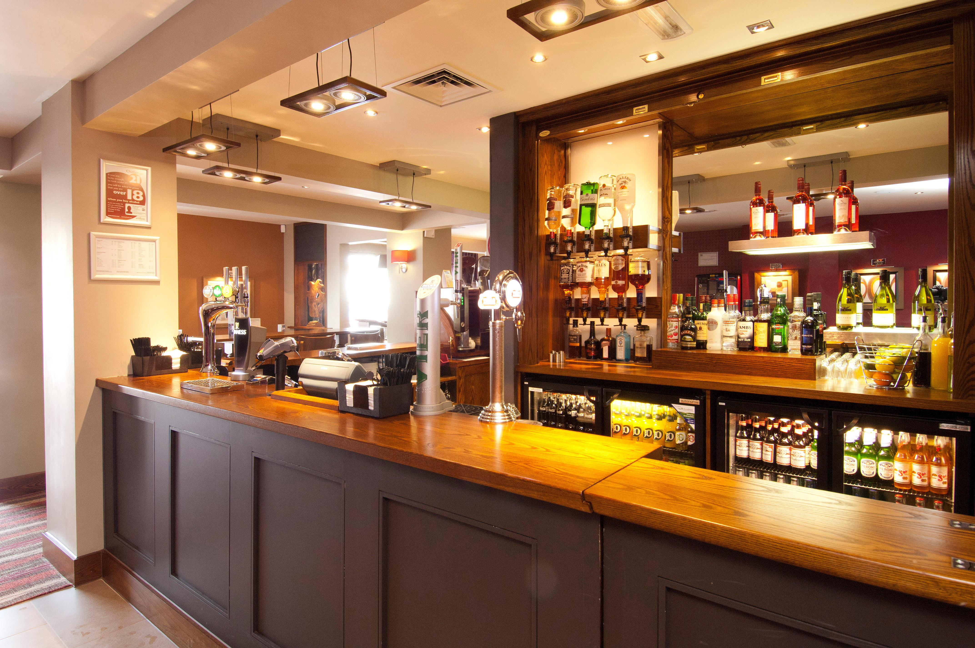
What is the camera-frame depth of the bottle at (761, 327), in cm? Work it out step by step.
Edges: (763, 296), (760, 351)
True size across the view ≈ 28.8 cm
Apparent size = √((763 − 760)² + (351 − 296)²) = 55 px
Focal length ≈ 510 px
Depth = focal length × true size ÷ apparent size = 510 × 28.8 ÷ 55 = 267.1 cm
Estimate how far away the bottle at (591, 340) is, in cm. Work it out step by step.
Edges: (592, 320), (592, 360)
True size across the view ≈ 26.2 cm
Apparent size = 360 − 320 = 40 px
Depth = focal length × true size ÷ apparent size = 510 × 26.2 ÷ 40 = 334.1 cm
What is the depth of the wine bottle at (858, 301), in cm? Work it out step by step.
Edges: (855, 272), (861, 325)
True size across the view ≈ 27.2 cm
Apparent size = √((861 − 855)² + (325 − 272)²) = 53 px
Depth = focal length × true size ÷ apparent size = 510 × 27.2 ÷ 53 = 261.7 cm
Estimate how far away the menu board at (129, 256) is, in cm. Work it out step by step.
Edges: (90, 256), (158, 256)
True size across the view ≈ 37.3 cm
Apparent size = 158 − 90 = 68 px
Depth = focal length × true size ÷ apparent size = 510 × 37.3 ÷ 68 = 279.8 cm
